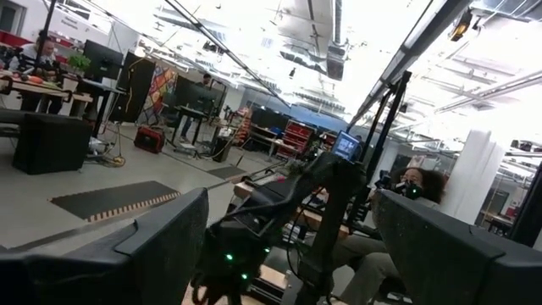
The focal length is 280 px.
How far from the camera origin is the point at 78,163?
3110 mm

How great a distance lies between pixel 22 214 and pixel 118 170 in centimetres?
152.8

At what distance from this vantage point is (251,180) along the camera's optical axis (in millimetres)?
2019

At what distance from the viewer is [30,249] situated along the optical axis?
5.733 ft

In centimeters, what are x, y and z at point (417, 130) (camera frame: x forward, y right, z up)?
(493.3, 262.5, 43.2)

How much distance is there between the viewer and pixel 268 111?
5.645 m

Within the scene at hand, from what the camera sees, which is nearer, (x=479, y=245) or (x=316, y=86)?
(x=479, y=245)

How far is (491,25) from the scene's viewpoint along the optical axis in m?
2.864

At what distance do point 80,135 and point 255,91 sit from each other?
3379mm

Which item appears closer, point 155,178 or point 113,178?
point 113,178

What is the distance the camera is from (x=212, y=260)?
1.353 feet

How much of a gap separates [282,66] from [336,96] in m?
1.219

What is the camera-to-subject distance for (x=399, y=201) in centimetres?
9.1

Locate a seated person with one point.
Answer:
(417, 180)

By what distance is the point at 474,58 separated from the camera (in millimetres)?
3578

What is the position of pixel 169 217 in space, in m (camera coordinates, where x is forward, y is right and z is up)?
(0.077, -0.029, -0.018)

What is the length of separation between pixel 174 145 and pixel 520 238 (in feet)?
17.981

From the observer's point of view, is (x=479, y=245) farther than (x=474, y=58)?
No
